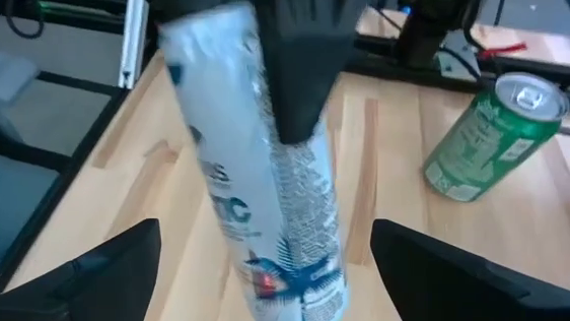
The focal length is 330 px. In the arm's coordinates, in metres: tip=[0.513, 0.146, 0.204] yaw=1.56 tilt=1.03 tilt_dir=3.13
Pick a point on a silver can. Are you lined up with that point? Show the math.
Silver can: pixel (270, 193)
Spot straight below the gripper: (267, 293)
Offset right in the image ≈ 0.000 m
Offset up in the image ≈ 0.022 m
Image right, in the arm's axes = (cos(yaw), sin(yaw)) = (cos(1.56), sin(1.56)) = (0.011, 1.000)
Image up, in the arm's axes = (-sin(yaw), cos(yaw)) = (-1.000, 0.011)
Move = offset right * image right + offset up * image up = 0.000 * (0.011, 1.000) + 0.022 * (-1.000, 0.011) = (-0.022, 0.000) m
Goal = tip + move = (0.513, 0.146) + (-0.022, 0.000) = (0.491, 0.146) m
Distance to move = sqrt((-0.022)^2 + 0.000^2) = 0.022 m
Lined up (within 0.02 m)? 0.022 >= 0.02, so no
